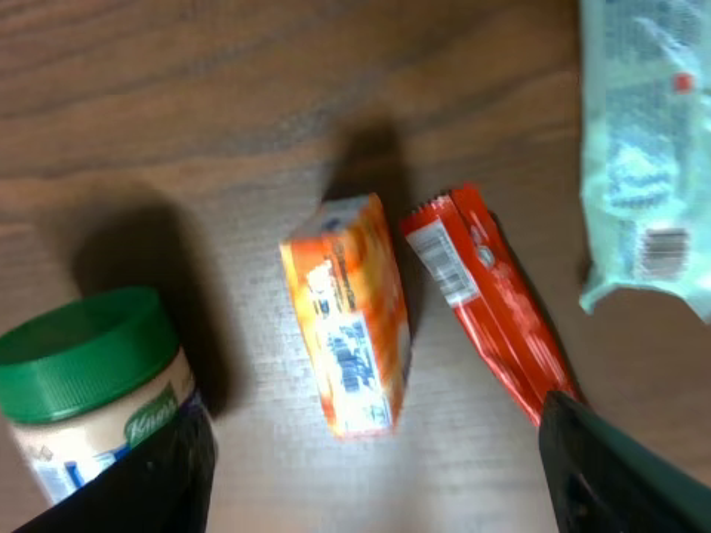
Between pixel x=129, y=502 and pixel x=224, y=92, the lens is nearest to pixel x=129, y=502.
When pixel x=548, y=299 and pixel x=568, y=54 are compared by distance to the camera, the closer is pixel x=568, y=54.
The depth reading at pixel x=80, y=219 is 8.4 inches.
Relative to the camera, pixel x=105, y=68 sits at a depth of 7.4 inches.
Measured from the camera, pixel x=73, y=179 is 8.1 inches away.
